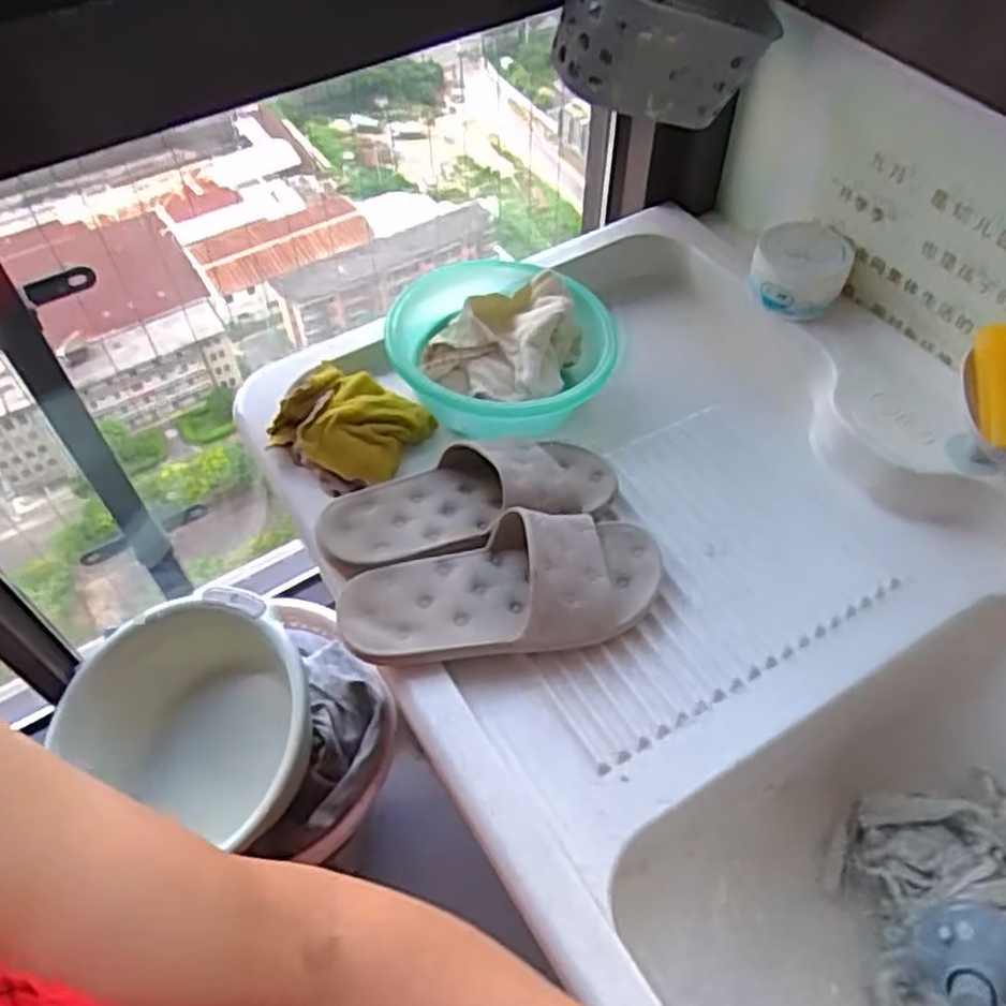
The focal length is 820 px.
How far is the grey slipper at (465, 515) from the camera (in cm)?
71.4
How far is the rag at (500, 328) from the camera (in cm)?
83.8
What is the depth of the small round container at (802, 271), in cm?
86.4
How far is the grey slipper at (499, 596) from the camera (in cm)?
65.6
